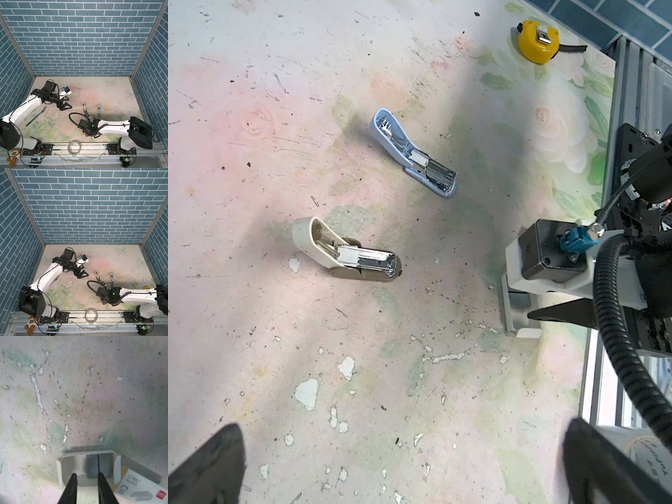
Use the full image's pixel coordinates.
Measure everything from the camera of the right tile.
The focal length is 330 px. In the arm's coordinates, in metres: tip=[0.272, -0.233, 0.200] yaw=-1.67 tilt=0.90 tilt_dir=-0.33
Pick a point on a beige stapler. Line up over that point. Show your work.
Beige stapler: pixel (345, 257)
Where the gripper would land: (330, 410)
Offset right in the image: about 0.002 m
Offset up in the image: about 0.112 m
Image right, in the arm's axes = (cos(yaw), sin(yaw)) = (cos(-1.67), sin(-1.67)) = (-0.099, -0.995)
Image up, in the arm's axes = (-sin(yaw), cos(yaw)) = (0.995, -0.099)
Move = offset right * image right + offset up * image up = 0.002 * (-0.099, -0.995) + 0.112 * (0.995, -0.099) = (0.111, -0.013) m
Target = tip + move = (0.272, -0.233) + (0.111, -0.013) = (0.383, -0.246) m
Length of the move = sqrt(0.111^2 + (-0.013)^2) = 0.112 m
Lined up already (within 0.02 m)? 0.112 >= 0.02, so no
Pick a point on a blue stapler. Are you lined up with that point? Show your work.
Blue stapler: pixel (412, 159)
Where the gripper would land: (330, 410)
Offset right in the image: about 0.065 m
Offset up in the image: about 0.222 m
Image right, in the arm's axes = (cos(yaw), sin(yaw)) = (cos(-1.67), sin(-1.67)) = (-0.099, -0.995)
Image up, in the arm's axes = (-sin(yaw), cos(yaw)) = (0.995, -0.099)
Move = offset right * image right + offset up * image up = 0.065 * (-0.099, -0.995) + 0.222 * (0.995, -0.099) = (0.214, -0.087) m
Target = tip + move = (0.272, -0.233) + (0.214, -0.087) = (0.486, -0.320) m
Length of the move = sqrt(0.214^2 + (-0.087)^2) = 0.231 m
Lined up (within 0.02 m)? 0.231 >= 0.02, so no
